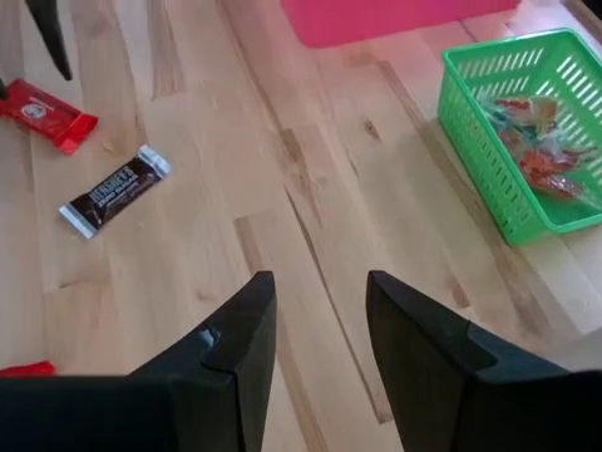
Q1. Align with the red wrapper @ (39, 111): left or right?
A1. left

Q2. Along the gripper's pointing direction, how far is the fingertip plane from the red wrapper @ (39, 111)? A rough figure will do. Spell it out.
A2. twenty-three centimetres

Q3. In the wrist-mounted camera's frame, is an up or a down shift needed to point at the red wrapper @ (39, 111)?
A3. up

